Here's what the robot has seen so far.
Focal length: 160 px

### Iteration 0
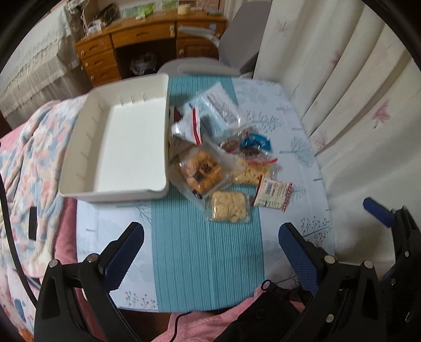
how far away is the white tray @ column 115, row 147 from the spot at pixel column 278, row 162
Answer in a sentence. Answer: It comes to 0.458 m.
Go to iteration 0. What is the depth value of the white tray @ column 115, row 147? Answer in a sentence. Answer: It's 0.403 m away.
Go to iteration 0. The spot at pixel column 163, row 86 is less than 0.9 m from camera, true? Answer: Yes.

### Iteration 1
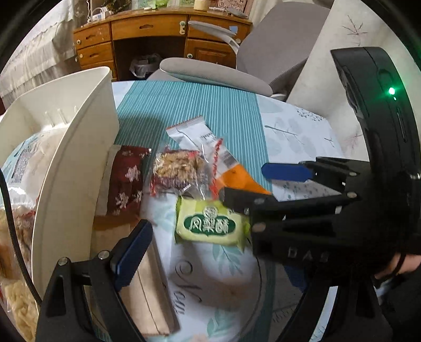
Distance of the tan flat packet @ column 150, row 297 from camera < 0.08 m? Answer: No.
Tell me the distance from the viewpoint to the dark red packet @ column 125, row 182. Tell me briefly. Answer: 0.150 m, roughly.
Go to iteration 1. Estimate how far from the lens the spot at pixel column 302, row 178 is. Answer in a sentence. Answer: I'd say 0.146 m.
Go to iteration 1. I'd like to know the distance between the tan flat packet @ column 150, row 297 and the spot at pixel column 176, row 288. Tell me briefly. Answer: About 0.029 m apart.
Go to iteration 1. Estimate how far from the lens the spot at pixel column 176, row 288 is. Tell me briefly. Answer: About 0.122 m from the camera.
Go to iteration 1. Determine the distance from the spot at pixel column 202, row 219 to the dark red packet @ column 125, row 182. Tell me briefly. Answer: Close to 0.086 m.
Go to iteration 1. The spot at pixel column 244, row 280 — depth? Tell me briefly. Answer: Approximately 0.135 m.
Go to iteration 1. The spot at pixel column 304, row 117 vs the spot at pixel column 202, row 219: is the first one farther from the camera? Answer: Yes.
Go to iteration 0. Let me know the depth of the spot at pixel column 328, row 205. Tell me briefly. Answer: Depth: 0.384 m.
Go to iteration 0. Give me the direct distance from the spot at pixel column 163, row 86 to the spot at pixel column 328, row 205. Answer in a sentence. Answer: I get 0.611 m.
